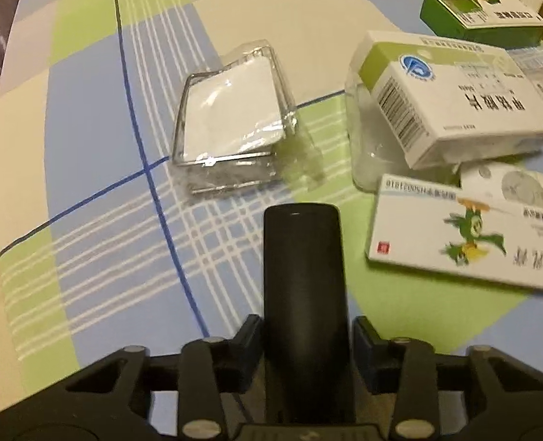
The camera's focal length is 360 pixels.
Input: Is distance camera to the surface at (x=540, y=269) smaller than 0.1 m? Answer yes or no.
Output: No.
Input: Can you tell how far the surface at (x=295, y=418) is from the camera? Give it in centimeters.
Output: 12.1 cm.
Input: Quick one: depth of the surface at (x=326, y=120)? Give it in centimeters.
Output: 21.7 cm.
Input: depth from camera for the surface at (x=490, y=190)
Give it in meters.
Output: 0.171 m.
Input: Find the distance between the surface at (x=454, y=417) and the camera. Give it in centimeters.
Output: 13.3 cm.
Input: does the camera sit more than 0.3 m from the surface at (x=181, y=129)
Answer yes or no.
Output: No.
